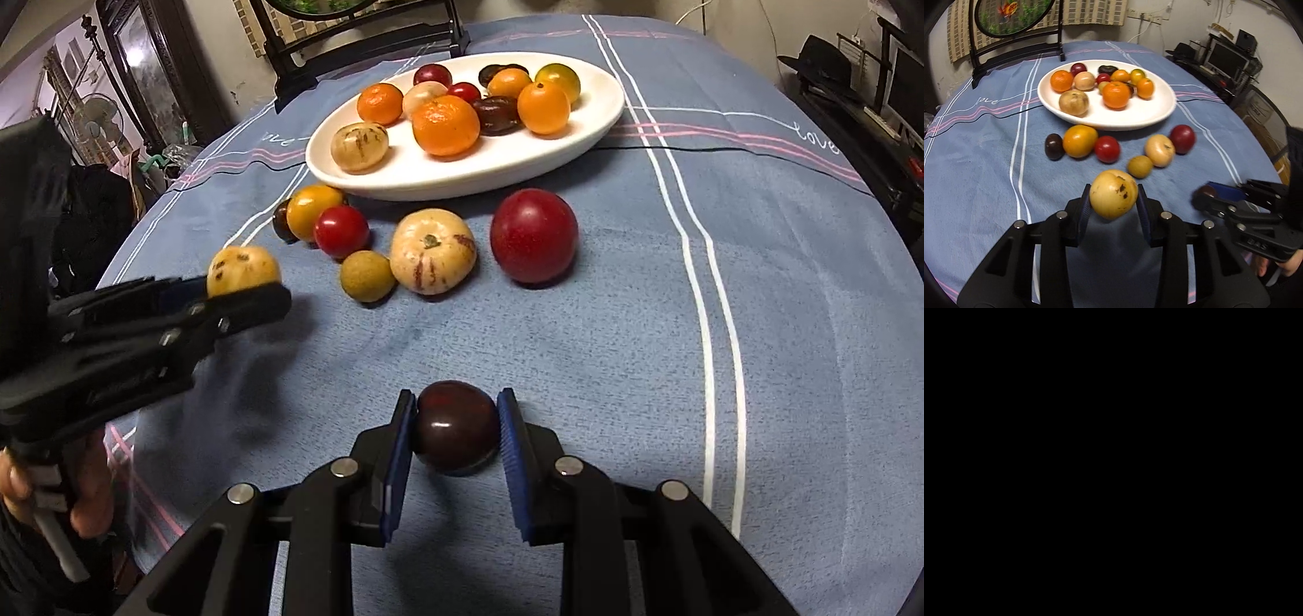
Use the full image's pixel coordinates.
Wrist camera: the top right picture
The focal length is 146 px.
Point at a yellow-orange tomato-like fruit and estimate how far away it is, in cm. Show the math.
Pixel: (1080, 143)
Opposite edges: (1073, 157), (1086, 125)
Apparent size = sqrt((1086 - 1073)^2 + (157 - 125)^2) = 35 px
True size: about 3.9 cm
Depth = focal length * true size / apparent size = 146 * 3.9 / 35 = 16.3 cm
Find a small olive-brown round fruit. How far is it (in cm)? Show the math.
Pixel: (1140, 166)
Opposite edges: (1131, 158), (1148, 174)
Apparent size = sqrt((1148 - 1131)^2 + (174 - 158)^2) = 23 px
True size: about 2.6 cm
Depth = focal length * true size / apparent size = 146 * 2.6 / 23 = 16.5 cm
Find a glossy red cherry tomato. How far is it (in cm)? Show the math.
Pixel: (1107, 148)
Opposite edges: (1094, 146), (1120, 153)
Apparent size = sqrt((1120 - 1094)^2 + (153 - 146)^2) = 27 px
True size: about 3.0 cm
Depth = focal length * true size / apparent size = 146 * 3.0 / 27 = 16.2 cm
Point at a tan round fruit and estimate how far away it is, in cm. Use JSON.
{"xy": [1073, 102], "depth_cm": 18.7}
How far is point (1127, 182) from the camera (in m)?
0.10
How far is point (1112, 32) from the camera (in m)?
0.89
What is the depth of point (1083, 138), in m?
0.16
